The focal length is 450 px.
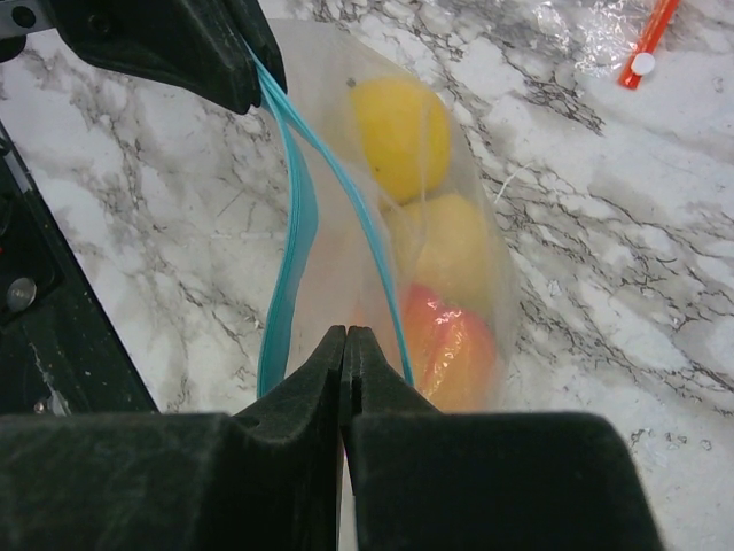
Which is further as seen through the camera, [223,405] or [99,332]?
[99,332]

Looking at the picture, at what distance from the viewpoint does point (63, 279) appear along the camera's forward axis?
38.6 centimetres

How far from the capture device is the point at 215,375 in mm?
333

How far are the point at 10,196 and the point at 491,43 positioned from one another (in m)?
0.45

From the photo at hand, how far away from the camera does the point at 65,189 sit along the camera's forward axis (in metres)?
0.41

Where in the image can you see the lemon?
(396, 131)

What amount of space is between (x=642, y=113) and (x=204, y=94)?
31.0 cm

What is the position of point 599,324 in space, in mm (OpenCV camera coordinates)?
(146, 29, 284)

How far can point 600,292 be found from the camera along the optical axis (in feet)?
0.95

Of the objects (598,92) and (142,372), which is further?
(142,372)

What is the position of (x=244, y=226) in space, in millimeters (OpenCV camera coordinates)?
(-99, -40, 359)

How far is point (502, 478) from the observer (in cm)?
3.1

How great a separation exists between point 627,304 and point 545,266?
0.06 metres

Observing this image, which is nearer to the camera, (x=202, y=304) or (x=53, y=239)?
(x=202, y=304)

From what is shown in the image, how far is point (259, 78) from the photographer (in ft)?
0.36

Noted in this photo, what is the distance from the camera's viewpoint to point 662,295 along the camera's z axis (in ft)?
0.92

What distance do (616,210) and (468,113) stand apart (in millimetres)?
127

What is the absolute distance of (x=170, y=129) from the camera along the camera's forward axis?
0.40 m

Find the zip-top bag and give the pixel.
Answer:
(327, 80)
